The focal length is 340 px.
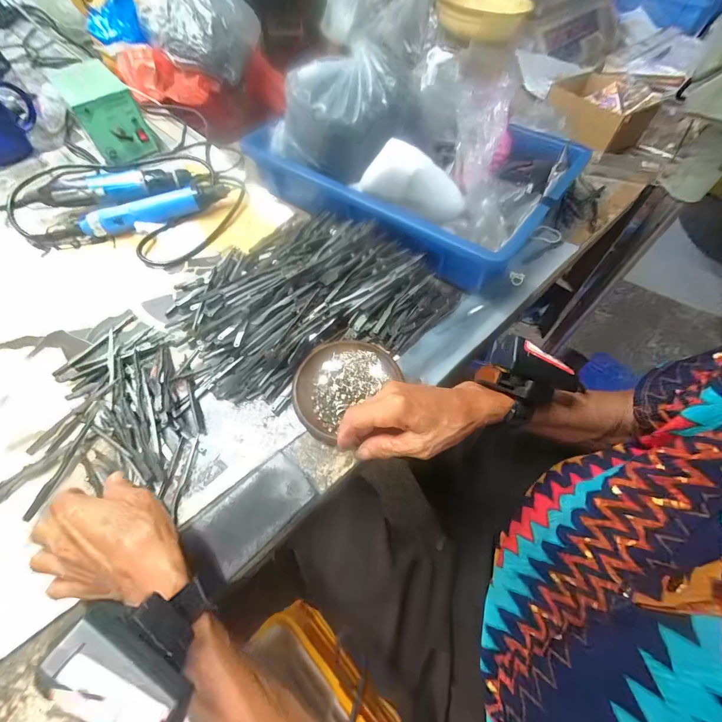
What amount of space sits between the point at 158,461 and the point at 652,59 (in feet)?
4.185

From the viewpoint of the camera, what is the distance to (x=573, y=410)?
321mm

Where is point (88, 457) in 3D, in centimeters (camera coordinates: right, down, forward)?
(-27.0, 9.6, 34.2)

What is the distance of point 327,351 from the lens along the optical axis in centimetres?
38.8

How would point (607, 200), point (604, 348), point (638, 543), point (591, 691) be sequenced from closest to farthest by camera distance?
point (591, 691)
point (638, 543)
point (607, 200)
point (604, 348)

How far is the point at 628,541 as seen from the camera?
0.227 metres

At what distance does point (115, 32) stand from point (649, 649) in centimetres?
117.8

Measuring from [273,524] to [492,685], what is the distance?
0.214m

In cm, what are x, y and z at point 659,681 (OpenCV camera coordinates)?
(14.5, 15.5, 16.7)

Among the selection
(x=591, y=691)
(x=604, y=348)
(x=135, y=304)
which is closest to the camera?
(x=591, y=691)

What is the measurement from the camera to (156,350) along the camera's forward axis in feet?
1.303

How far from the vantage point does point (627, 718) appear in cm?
17.6

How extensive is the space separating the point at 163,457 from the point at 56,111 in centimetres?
75.9

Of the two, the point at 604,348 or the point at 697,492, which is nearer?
the point at 697,492

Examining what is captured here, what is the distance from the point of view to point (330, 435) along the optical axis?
33.8 cm

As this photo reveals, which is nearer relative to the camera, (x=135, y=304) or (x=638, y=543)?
(x=638, y=543)

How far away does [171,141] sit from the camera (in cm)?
64.6

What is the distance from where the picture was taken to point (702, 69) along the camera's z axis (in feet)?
1.289

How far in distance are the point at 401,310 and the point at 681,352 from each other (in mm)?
1227

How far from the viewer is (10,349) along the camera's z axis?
408 mm

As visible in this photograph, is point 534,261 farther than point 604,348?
No

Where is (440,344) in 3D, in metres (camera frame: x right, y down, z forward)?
(0.093, -0.020, 0.403)

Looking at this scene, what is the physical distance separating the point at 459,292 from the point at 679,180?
1.303 ft
